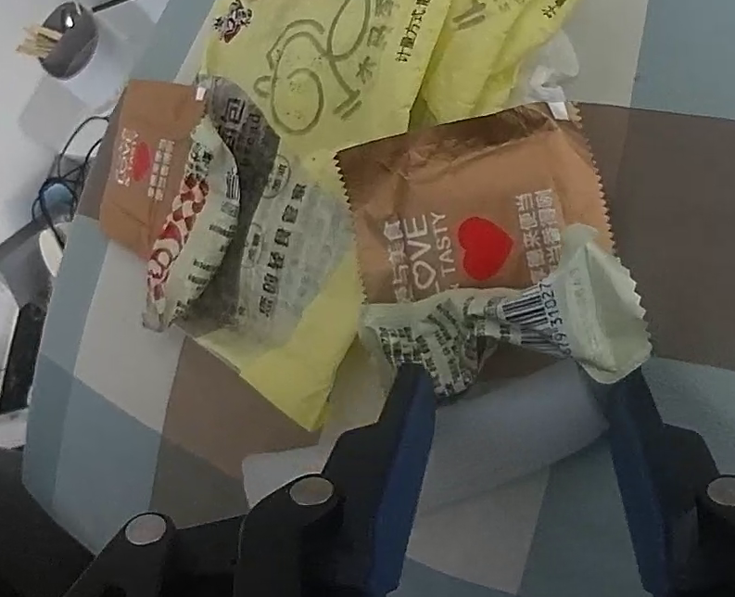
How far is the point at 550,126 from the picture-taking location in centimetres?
12.3

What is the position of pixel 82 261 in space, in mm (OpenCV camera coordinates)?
(-128, -12, 232)

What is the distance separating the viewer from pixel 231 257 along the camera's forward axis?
0.584 ft

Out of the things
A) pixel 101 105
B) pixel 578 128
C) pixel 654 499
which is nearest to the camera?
pixel 654 499

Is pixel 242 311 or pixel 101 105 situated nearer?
pixel 242 311

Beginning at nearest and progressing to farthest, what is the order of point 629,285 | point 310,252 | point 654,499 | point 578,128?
point 654,499 → point 629,285 → point 578,128 → point 310,252

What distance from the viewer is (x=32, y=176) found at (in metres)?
0.890

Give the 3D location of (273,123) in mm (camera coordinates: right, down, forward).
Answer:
(-30, -52, 168)

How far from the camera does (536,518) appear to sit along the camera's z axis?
123 mm

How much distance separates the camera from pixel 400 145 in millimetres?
136

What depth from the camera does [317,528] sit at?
78 millimetres

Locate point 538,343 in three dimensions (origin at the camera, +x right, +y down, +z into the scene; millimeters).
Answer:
(34, 9, 111)

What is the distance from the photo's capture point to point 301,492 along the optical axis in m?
0.085

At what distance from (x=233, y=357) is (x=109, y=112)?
2.725ft

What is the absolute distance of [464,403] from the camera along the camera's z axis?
125 millimetres

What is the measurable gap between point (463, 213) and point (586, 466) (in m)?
0.065

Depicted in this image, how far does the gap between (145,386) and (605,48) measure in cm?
18.7

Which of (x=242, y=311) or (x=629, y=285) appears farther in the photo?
(x=242, y=311)

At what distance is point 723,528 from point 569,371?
5.3 centimetres

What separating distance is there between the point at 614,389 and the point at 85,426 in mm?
199

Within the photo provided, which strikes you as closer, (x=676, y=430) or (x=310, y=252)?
(x=676, y=430)

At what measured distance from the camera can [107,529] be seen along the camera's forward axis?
0.195 meters

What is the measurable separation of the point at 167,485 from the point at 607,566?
0.460ft
